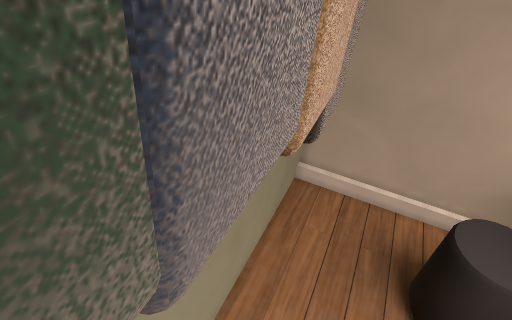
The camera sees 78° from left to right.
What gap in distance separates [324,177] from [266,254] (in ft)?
1.96

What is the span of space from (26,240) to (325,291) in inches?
53.64

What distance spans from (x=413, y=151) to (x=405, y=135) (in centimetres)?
9.4

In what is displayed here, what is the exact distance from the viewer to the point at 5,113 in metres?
0.08

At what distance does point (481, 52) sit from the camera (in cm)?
123.4

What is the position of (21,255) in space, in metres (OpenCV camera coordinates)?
(-0.068, 0.028, 0.093)

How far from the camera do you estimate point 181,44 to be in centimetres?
12.3

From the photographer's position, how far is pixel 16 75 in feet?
0.25

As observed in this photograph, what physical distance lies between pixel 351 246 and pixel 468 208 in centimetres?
63.1

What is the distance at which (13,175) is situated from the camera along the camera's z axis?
0.273 ft

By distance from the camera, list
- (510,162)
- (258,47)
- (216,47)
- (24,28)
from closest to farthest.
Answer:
(24,28) → (216,47) → (258,47) → (510,162)

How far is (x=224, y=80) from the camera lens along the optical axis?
0.549 ft

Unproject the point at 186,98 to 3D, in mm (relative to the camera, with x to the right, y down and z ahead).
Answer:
(-30, -27, 139)

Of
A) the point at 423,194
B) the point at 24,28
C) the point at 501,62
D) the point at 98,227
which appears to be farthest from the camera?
the point at 423,194

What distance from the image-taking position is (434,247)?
1549 millimetres

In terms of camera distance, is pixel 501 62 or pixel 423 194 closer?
pixel 501 62

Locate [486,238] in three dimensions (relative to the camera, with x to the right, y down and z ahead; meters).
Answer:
(0.768, 0.262, 1.063)

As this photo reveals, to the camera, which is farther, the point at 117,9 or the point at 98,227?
the point at 98,227

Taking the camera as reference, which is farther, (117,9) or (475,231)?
(475,231)

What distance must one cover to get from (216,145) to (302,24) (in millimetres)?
149

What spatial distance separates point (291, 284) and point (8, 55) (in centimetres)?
136.9

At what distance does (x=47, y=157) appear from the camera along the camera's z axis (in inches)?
3.57

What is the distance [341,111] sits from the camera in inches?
62.67
